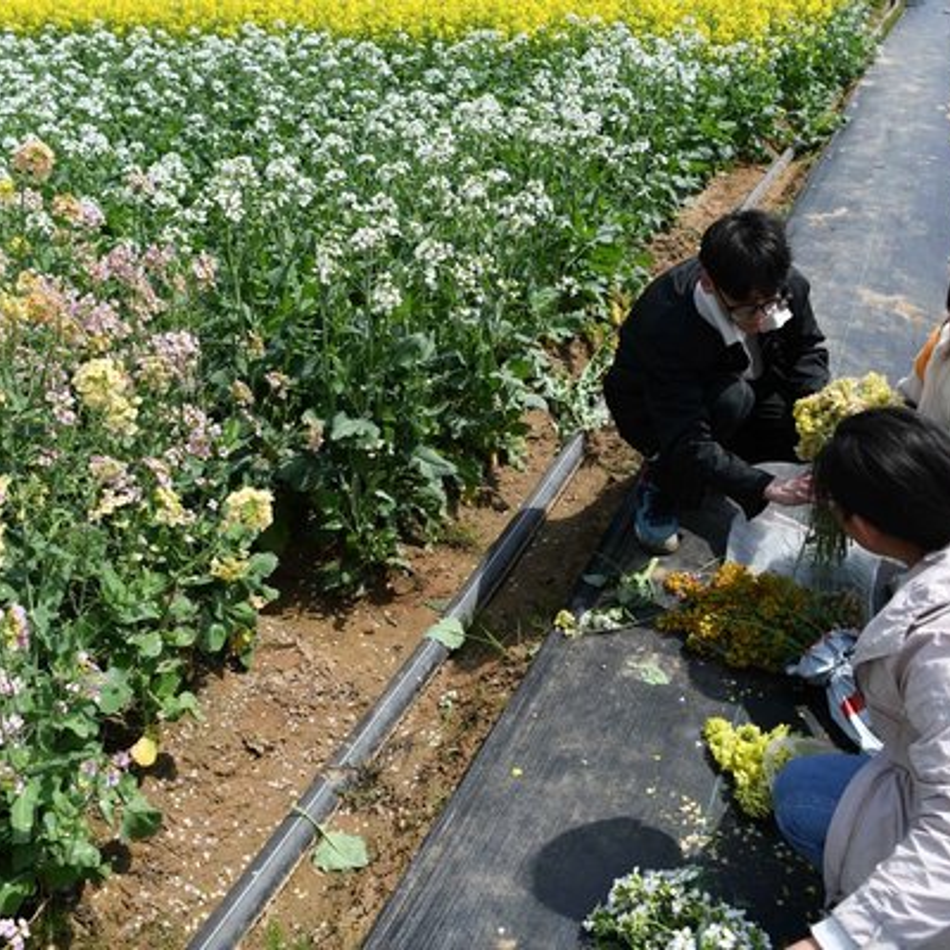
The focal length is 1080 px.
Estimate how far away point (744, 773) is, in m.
3.244
